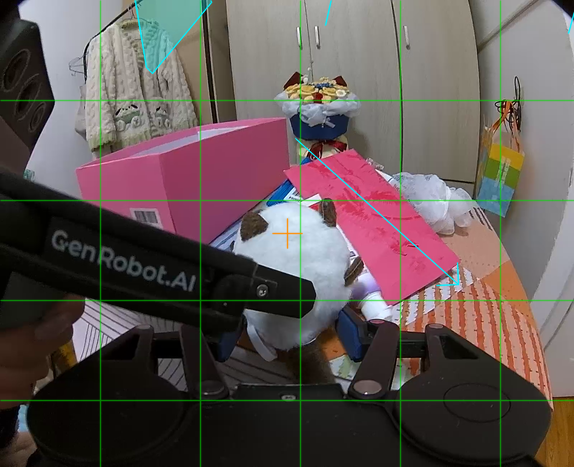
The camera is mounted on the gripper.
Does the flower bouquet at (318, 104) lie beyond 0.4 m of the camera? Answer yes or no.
yes

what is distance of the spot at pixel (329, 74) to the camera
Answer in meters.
0.886 m

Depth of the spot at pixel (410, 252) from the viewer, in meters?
0.200 m

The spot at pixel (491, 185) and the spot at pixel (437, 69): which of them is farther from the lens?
the spot at pixel (437, 69)

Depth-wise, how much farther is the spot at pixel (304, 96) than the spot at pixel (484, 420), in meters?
0.702 m

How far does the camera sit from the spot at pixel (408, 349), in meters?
0.087 m

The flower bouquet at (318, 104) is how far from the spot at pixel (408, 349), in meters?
0.797 m

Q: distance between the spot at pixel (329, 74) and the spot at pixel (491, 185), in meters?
0.725 m

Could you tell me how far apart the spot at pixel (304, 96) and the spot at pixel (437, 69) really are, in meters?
0.575 m

